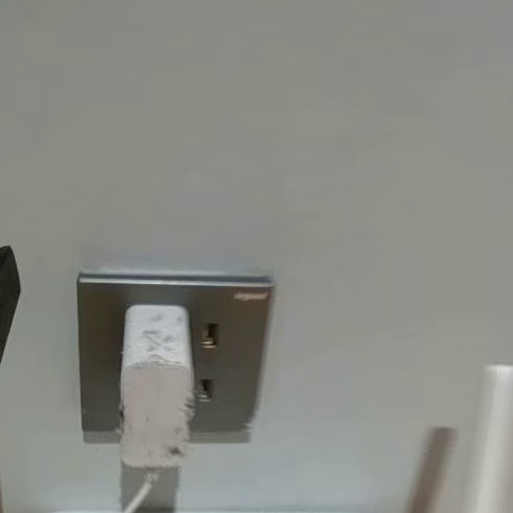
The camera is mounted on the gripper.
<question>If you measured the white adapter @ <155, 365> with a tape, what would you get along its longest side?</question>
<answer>7.3 centimetres</answer>
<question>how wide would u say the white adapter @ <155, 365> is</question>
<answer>3.1 centimetres</answer>
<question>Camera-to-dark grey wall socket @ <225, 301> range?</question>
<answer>32.3 centimetres</answer>
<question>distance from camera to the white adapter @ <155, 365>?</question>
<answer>29.5 centimetres</answer>
